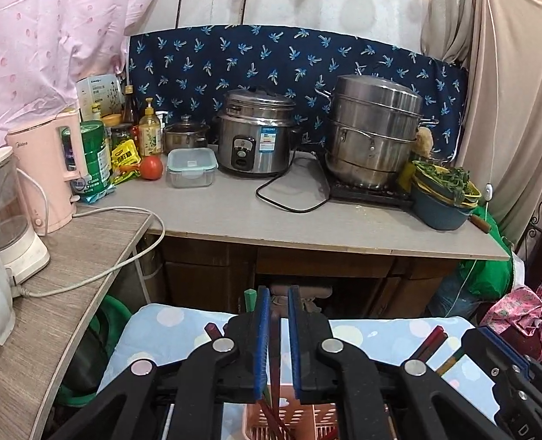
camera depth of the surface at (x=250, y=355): 0.077m
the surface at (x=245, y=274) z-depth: 0.804m
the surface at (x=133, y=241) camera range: 0.478m
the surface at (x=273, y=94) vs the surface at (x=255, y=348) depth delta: 0.695m
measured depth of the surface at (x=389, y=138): 0.661m
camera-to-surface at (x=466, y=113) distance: 0.840m
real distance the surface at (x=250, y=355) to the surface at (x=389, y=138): 0.724m
